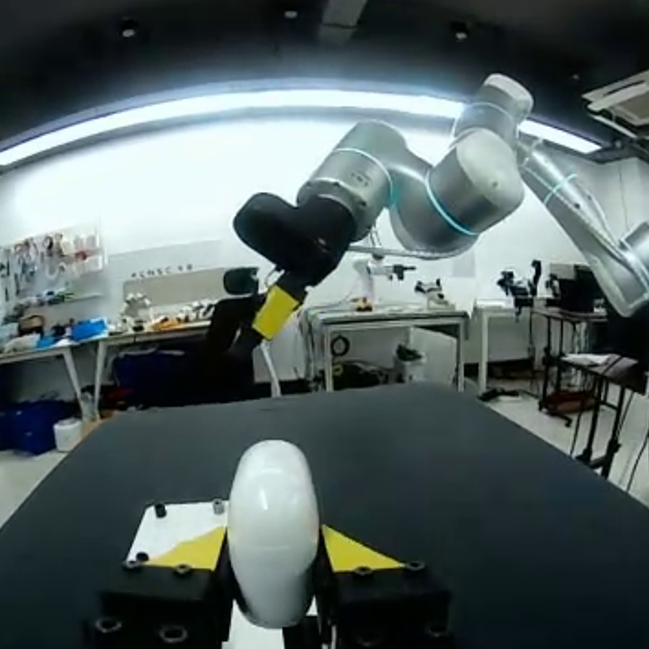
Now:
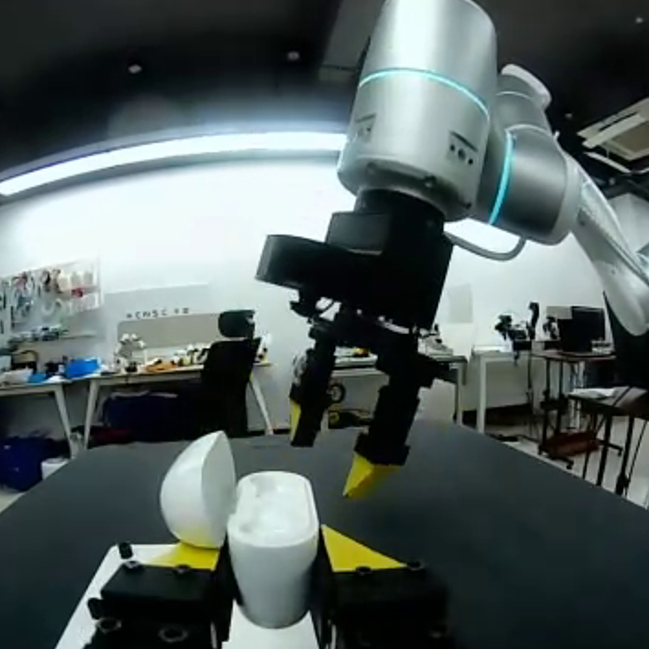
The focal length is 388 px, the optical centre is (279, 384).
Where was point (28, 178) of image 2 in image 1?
[24, 148]
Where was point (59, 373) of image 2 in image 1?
[67, 336]
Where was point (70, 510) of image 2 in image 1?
[103, 478]
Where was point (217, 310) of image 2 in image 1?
[221, 266]
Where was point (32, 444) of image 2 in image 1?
[43, 408]
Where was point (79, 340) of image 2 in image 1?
[85, 301]
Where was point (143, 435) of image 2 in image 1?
[152, 394]
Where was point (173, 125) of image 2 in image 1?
[170, 86]
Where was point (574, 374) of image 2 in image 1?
[576, 333]
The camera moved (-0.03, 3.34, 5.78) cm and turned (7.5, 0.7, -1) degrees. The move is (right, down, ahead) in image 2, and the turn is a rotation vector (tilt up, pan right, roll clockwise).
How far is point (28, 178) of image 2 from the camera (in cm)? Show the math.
Match in image 1: (24, 148)
Lens distortion: too large to triangulate
Estimated depth ≈ 236.8 cm
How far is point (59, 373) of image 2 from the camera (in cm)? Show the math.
Match in image 1: (67, 336)
Lens distortion: too large to triangulate
Estimated depth ≈ 266.0 cm
